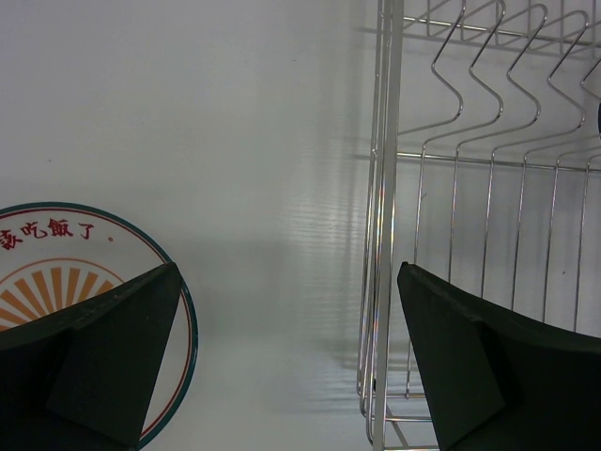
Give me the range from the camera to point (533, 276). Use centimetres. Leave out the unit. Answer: 33.1
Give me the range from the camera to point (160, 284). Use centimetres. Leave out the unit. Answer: 12.8
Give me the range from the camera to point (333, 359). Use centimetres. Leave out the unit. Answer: 30.6
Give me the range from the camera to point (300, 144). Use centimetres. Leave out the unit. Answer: 30.0
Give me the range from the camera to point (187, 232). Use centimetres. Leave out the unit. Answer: 28.8
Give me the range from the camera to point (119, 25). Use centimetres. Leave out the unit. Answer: 28.0
